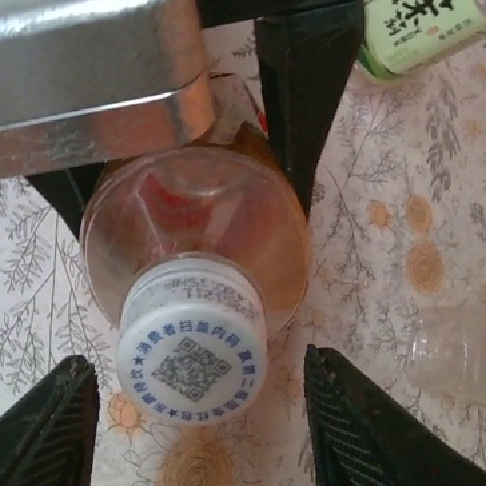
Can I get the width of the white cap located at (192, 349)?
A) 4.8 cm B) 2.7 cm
B)
